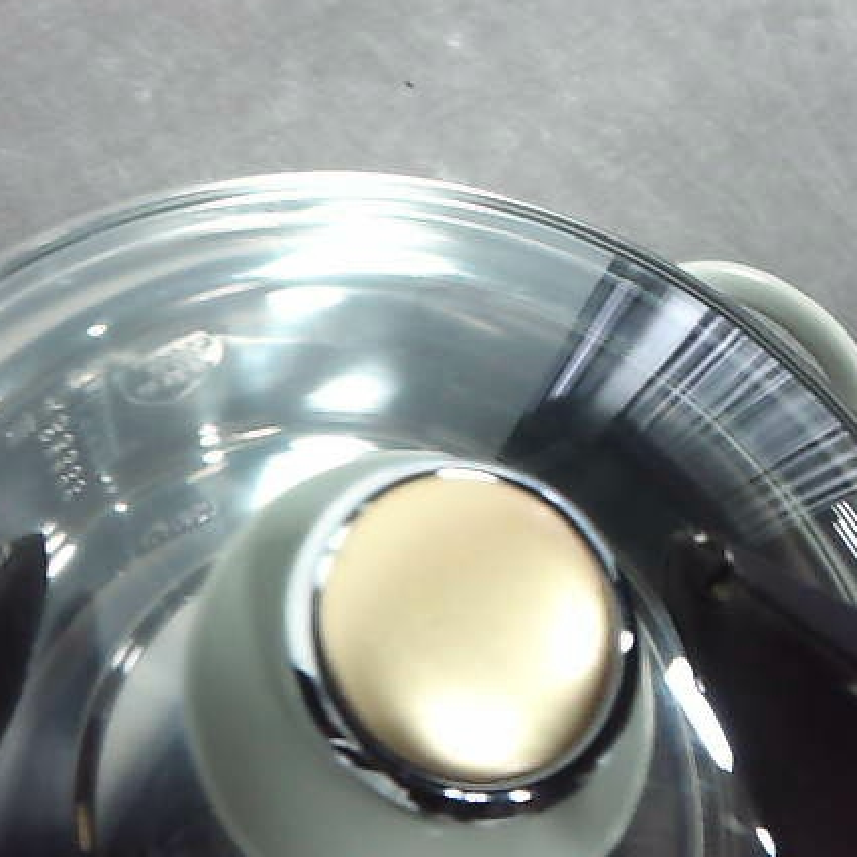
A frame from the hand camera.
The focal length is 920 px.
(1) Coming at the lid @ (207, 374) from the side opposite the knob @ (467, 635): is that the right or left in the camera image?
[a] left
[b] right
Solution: a
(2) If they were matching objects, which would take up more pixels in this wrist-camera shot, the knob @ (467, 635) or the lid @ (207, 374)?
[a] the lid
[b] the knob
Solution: b
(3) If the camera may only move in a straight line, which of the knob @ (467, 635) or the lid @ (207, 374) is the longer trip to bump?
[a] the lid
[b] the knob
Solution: a
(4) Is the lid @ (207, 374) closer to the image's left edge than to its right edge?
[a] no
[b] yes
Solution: b
